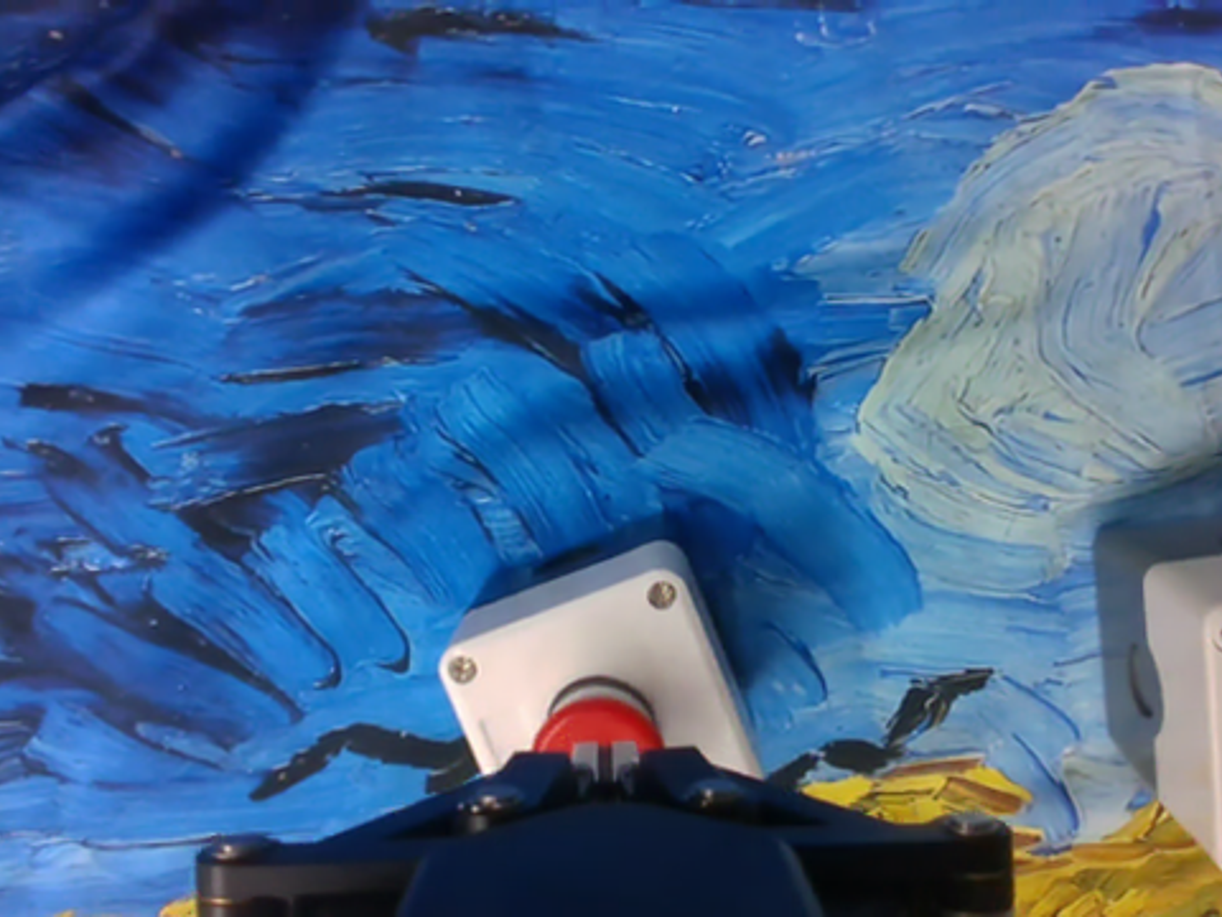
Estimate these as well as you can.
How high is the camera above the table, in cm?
35.9 cm

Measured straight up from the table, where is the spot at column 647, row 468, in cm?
0.0 cm

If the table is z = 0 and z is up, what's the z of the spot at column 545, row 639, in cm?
6.7 cm

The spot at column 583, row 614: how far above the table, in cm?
6.7 cm

